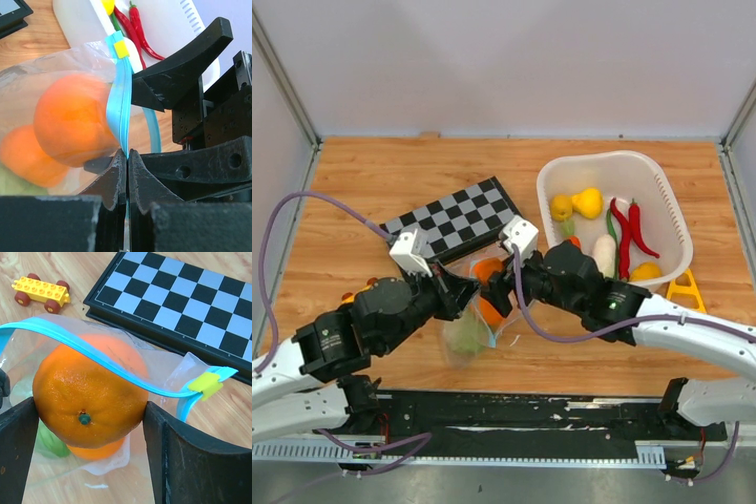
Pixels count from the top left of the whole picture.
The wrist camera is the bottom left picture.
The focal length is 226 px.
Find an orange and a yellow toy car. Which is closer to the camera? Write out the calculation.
Orange: pixel (89, 399), depth ≈ 11.8 cm
Yellow toy car: pixel (39, 291), depth ≈ 41.0 cm
Comparison: 11.8 < 41.0
Answer: orange
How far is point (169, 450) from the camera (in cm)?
8.9
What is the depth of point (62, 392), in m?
0.119
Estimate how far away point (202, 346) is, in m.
0.339
